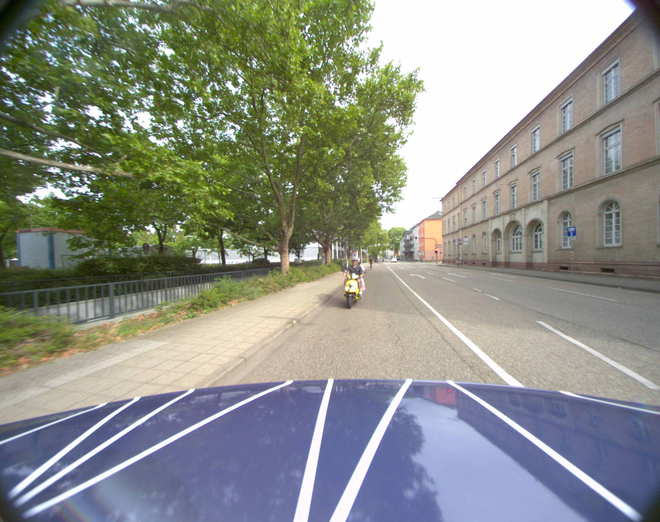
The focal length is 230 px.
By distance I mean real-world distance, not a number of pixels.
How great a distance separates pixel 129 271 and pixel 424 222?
2669 inches

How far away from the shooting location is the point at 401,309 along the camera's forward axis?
25.4ft

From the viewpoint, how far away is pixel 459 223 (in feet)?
131

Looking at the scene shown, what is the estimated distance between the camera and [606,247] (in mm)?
13947

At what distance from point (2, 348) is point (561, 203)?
26.4 m

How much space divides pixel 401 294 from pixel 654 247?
42.2 feet

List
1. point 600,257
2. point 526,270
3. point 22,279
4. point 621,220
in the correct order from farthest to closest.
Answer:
point 526,270 > point 600,257 > point 621,220 > point 22,279

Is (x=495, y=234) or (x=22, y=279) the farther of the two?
(x=495, y=234)

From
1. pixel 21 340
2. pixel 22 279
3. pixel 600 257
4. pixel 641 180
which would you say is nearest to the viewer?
pixel 21 340

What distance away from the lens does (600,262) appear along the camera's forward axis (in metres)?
14.3

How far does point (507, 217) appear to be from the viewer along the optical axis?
2450cm

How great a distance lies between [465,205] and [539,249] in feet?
58.0

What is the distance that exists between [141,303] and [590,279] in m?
24.4

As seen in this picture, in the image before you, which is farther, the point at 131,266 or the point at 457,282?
the point at 457,282

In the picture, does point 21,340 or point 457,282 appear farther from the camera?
point 457,282

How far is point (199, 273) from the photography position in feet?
51.5

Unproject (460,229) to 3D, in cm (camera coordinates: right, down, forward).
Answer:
(2115, -565, 3791)

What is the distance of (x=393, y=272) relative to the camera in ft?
83.7

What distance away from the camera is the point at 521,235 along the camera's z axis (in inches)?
907

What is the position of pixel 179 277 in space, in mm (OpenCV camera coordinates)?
(-9099, 807, 13899)

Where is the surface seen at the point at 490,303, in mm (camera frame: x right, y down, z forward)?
(5416, 1373, 7886)

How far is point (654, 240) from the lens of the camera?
11.4 meters

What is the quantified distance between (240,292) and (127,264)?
6.70m
